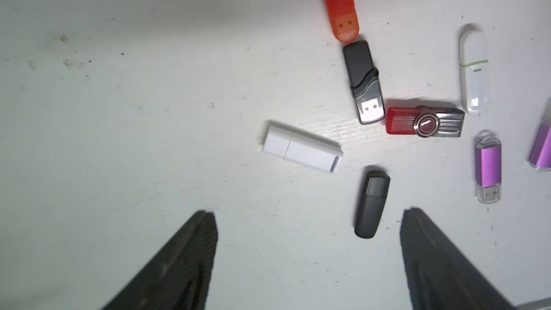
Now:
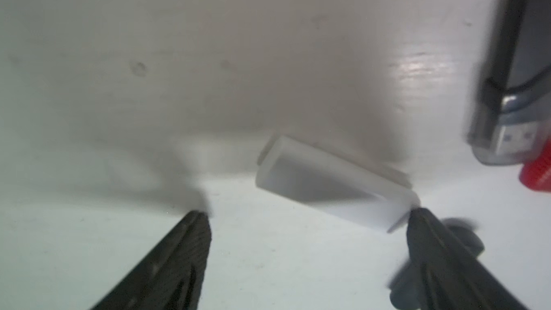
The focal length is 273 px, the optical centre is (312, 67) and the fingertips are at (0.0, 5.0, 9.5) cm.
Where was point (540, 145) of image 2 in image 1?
[386, 111]
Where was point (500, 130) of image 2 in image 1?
[361, 105]
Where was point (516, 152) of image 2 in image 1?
[378, 117]
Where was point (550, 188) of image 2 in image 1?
[400, 132]
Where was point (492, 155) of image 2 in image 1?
[363, 119]
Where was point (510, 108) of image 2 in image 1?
[359, 94]
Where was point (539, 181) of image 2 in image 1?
[392, 129]
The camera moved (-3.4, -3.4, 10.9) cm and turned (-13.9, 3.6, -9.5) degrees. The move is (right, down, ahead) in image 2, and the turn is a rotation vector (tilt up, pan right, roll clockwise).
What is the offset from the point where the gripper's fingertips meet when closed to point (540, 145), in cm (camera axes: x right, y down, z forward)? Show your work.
Match in image 1: (386, 111)
Lens distortion: small
With the camera's turn undone = (386, 111) rotated by (13.9, -3.6, 9.5) degrees = (364, 54)
Parallax in x = 364 − 540 = -176 px
Pixels from centre = 364 − 312 = 52 px
Depth = (focal length × move right − pixels from centre × move ahead) / parallax = (273 × (-3.4) − 52 × 10.9) / (-176) = (-928.2 − 566.8) / (-176) = -1495 / (-176) = 8.5 cm
Right of the camera = (x − centre x) × depth / focal length = (540 − 312) × 8.5 / 273 = 7.1 cm
Down from the camera = (y − centre y) × depth / focal length = (145 − 67) × 8.5 / 273 = 2.4 cm
Offset = (right, down, depth) − fingertips = (7.1, 2.4, 8.5) − (0.0, 5.0, 9.5) = (7.1, -2.6, -1.0) cm
Between the fingers? no
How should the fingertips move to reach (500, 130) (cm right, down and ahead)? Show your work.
Match in image 1: (361, 105)
Lens distortion: small
With the camera's turn undone = (361, 105) rotated by (13.9, -3.6, 9.5) degrees = (342, 45)
Parallax in x = 342 − 500 = -158 px
Pixels from centre = 342 − 312 = 30 px
Depth = (focal length × move right − pixels from centre × move ahead) / parallax = (273 × (-3.4) − 30 × 10.9) / (-158) = (-928.2 − 327) / (-158) = -1255.2 / (-158) = 7.9 cm
Right of the camera = (x − centre x) × depth / focal length = (500 − 312) × 7.9 / 273 = 5.4 cm
Down from the camera = (y − centre y) × depth / focal length = (130 − 67) × 7.9 / 273 = 1.8 cm
Offset = (right, down, depth) − fingertips = (5.4, 1.8, 7.9) − (0.0, 5.0, 9.5) = (5.4, -3.2, -1.6) cm
Between the fingers? no
